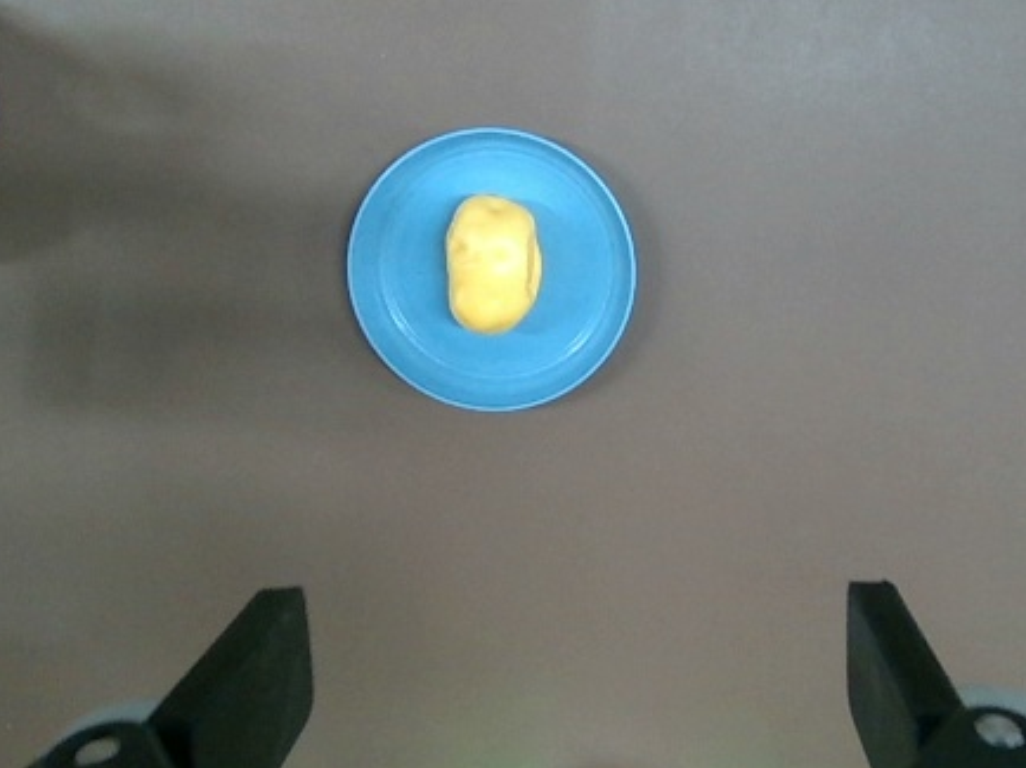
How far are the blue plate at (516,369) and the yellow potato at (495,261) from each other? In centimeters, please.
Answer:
Looks like 9.9 cm.
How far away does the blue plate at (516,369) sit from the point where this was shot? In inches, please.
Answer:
Roughly 25.9 in from the viewpoint.
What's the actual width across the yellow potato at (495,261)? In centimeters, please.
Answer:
Approximately 6.1 cm.
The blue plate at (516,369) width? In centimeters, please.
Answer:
My estimate is 19.9 cm.
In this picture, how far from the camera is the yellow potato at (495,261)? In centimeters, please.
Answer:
59.9 cm or so.
